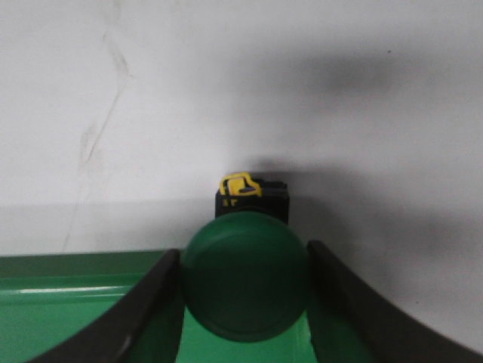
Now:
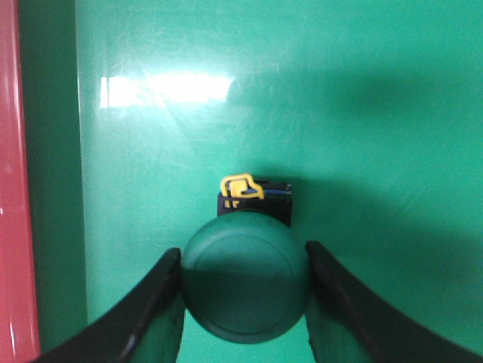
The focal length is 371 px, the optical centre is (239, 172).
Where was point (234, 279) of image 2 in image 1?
moved
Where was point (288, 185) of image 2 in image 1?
moved
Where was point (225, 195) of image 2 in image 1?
moved
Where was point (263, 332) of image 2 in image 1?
moved
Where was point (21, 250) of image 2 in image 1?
out of view
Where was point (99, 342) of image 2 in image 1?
on the gripper
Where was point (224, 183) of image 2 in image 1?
moved
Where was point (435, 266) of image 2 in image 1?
out of view
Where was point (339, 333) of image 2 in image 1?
on the gripper
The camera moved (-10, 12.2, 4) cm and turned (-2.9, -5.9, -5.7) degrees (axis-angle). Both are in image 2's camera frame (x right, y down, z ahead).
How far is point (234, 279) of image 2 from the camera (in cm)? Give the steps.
Match in image 1: it moved, so can't triangulate
Estimated depth ≈ 10.3 cm
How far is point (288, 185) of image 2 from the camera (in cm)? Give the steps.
Match in image 1: it moved, so can't triangulate
Estimated depth ≈ 14.8 cm
